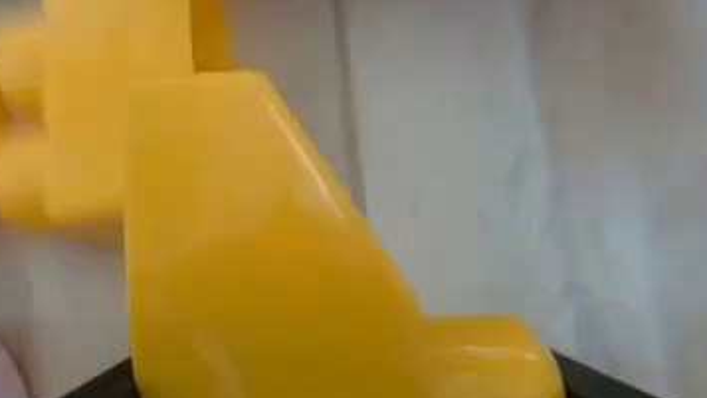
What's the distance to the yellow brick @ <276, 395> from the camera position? 79 millimetres
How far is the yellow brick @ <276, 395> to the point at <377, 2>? 124 millimetres
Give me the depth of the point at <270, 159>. 87 millimetres
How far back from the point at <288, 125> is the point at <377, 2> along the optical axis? 87 millimetres
